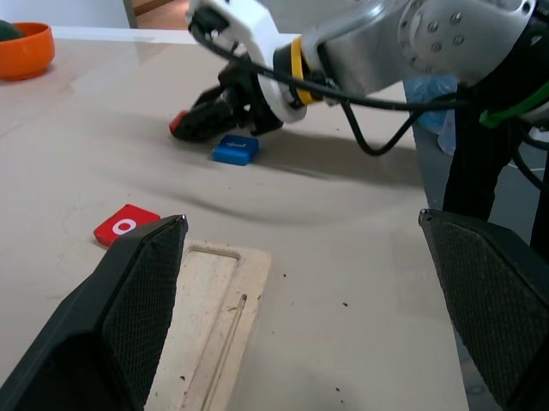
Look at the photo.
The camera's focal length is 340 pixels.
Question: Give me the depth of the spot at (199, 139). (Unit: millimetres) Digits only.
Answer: 297

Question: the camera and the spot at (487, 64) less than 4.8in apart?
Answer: no

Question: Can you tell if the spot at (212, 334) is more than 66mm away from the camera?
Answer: yes

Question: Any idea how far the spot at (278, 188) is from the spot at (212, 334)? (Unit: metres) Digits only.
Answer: 0.12

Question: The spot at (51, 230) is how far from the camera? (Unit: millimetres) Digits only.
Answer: 216

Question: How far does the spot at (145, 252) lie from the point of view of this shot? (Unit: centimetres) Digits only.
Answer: 7

